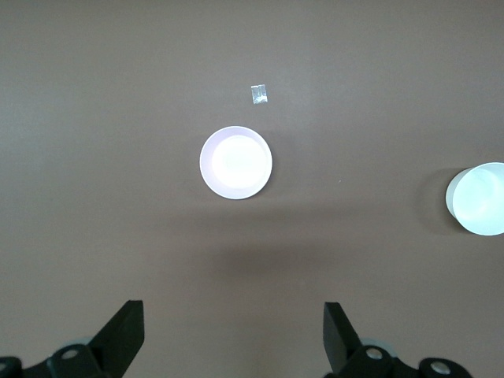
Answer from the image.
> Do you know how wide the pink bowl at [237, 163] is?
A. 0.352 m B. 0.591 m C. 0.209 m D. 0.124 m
D
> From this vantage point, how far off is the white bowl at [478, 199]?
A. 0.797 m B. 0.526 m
B
